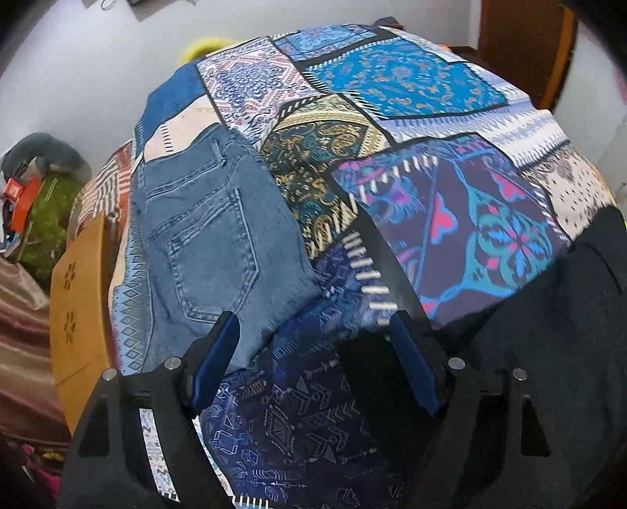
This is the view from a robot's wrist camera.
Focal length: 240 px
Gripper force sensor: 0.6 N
distance from camera to the surface at (437,137) (metres)?
Answer: Somewhere near 0.205 m.
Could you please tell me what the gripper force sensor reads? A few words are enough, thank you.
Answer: 0.6 N
Seen from the camera, which is farther off, the bedspread located at (392,78) or the surface at (173,305)?
Answer: It's the bedspread located at (392,78).
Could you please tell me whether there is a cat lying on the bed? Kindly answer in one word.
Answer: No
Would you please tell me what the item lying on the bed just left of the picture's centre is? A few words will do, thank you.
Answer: Folded blue denim garment
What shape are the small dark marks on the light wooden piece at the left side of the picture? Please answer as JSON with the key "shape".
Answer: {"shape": "flower"}
